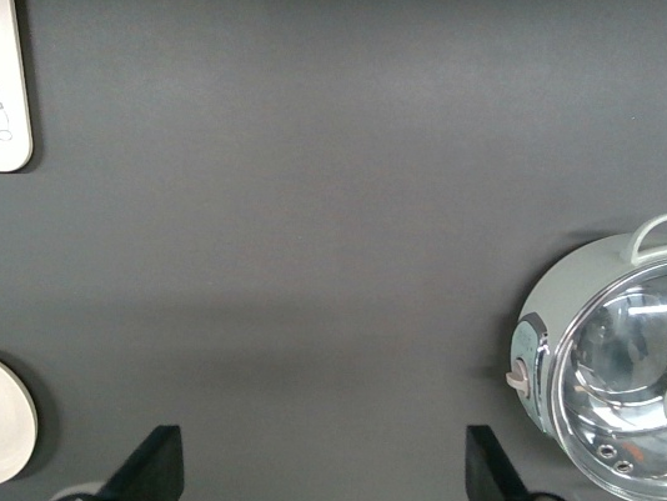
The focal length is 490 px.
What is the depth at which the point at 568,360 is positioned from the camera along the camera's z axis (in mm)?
436

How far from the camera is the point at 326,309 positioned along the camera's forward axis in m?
0.58

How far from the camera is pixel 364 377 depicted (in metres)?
0.59

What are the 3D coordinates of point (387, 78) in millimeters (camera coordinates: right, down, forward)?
(58, -184, 523)

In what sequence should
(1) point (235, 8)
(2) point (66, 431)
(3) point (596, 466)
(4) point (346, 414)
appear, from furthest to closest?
(2) point (66, 431) → (4) point (346, 414) → (1) point (235, 8) → (3) point (596, 466)

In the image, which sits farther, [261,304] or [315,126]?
[261,304]

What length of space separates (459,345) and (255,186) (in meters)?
0.30

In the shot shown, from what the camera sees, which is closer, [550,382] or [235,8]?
[550,382]

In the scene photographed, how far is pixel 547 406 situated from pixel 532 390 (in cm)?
2.2

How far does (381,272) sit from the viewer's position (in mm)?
562

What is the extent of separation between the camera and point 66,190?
23.13 inches

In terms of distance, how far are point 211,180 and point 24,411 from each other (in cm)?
40.6

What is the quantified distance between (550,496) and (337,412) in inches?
20.53

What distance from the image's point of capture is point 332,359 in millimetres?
588

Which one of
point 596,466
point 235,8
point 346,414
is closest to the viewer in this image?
point 596,466

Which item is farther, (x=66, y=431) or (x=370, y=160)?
(x=66, y=431)

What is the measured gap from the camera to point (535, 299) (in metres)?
0.50

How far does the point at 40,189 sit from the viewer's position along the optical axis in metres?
0.59

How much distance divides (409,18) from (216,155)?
25.5 cm

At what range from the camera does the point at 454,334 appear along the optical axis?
56.6cm

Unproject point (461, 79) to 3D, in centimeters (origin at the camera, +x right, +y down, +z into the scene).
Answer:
(13.6, -18.1, 51.5)

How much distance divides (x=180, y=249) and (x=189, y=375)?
0.16m

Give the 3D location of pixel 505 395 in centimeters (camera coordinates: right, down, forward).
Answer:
(20.9, 17.6, 57.3)
